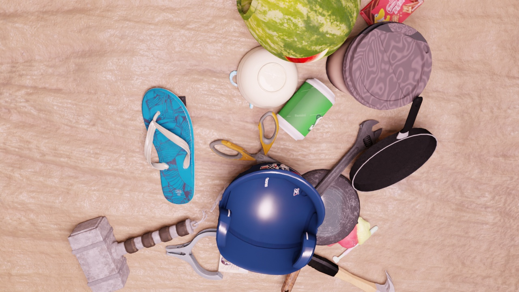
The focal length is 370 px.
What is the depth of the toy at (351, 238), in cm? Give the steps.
Opposite edges: (329, 246), (361, 217)
Physical size ≈ 11.6 cm
Size in the image = √((361 - 329)² + (246 - 217)²) = 43 px
Distance = focal length · physical size / size in the image = 370 · 11.6 / 43 = 99.8 cm
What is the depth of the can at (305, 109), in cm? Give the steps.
Opposite edges: (325, 85), (285, 131)
Physical size ≈ 14.8 cm
Size in the image = √((325 - 285)² + (131 - 85)²) = 61 px
Distance = focal length · physical size / size in the image = 370 · 14.8 / 61 = 89.8 cm
